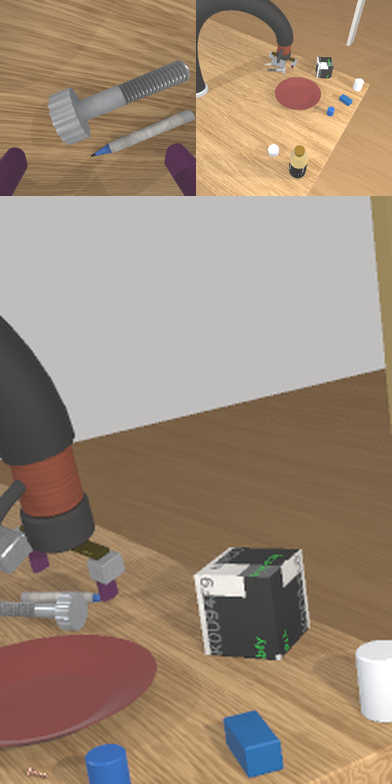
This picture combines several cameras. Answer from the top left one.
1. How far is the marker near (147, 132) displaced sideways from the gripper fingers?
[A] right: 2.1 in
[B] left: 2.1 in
A
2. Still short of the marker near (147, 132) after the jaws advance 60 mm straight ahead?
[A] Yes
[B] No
B
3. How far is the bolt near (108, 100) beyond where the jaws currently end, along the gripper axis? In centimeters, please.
1.1 cm.
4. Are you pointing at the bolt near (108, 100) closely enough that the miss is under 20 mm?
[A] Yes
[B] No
B
